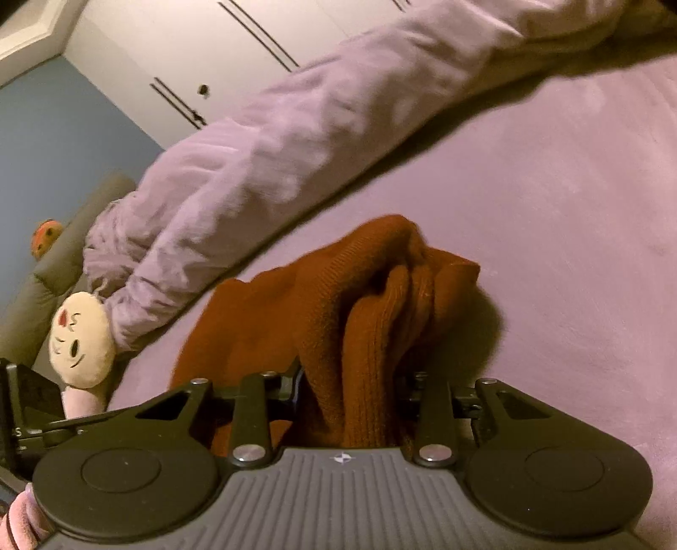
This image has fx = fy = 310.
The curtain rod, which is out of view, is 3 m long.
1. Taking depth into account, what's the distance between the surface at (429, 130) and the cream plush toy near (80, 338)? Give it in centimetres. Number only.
90.0
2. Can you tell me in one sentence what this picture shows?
A black and grey gripper is at a rust-brown knitted piece of clothing on a bed with pale purple bedding, with a plush toy and cabinets in the background.
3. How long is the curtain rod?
The curtain rod is 3 m long.
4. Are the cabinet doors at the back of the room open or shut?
They are shut.
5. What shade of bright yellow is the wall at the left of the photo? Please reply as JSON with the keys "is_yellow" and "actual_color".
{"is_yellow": false, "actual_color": "greyish blue"}
